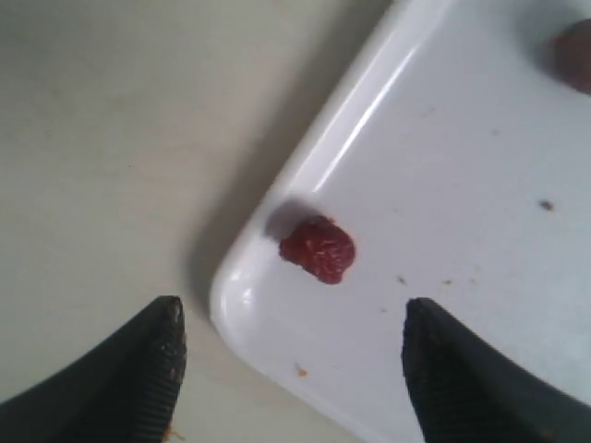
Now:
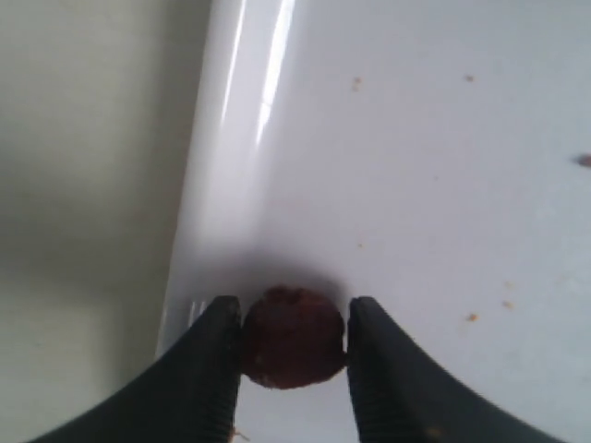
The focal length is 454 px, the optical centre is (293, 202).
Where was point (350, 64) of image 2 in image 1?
[432, 100]
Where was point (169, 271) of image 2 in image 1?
[265, 191]
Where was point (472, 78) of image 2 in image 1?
[498, 134]
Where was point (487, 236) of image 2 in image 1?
[474, 233]
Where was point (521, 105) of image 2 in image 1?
[520, 159]
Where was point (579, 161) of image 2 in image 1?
[542, 204]
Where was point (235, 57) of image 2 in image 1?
[369, 72]
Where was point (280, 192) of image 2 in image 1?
[358, 163]
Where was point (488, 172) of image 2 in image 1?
[488, 193]
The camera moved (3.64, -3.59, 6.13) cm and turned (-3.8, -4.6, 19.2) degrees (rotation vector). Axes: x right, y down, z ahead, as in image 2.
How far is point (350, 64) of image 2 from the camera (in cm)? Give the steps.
Same point in image 1: (432, 100)
Lens distortion: small
Corrected for the turn = (432, 100) rotated by (3.8, 4.6, -19.2) degrees = (427, 17)
Parallax in x = 427 - 350 = 77 px
Pixels from centre = 427 - 293 = 134 px
Depth = (focal length × move right - pixels from centre × move ahead) / parallax = (454 × 3.64 - 134 × 6.13) / 77 = (1652.56 - 821.42) / 77 = 831.14 / 77 = 10.8 cm
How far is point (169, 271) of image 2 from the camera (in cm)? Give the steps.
Same point in image 1: (265, 191)
Lens distortion: small
Corrected for the turn = (265, 191) rotated by (3.8, 4.6, -19.2) degrees = (294, 165)
Parallax in x = 294 - 169 = 125 px
Pixels from centre = 294 - 293 = 1 px
Depth = (focal length × move right - pixels from centre × move ahead) / parallax = (454 × 3.64 - 1 × 6.13) / 125 = (1652.56 - 6.13) / 125 = 1646.43 / 125 = 13.2 cm
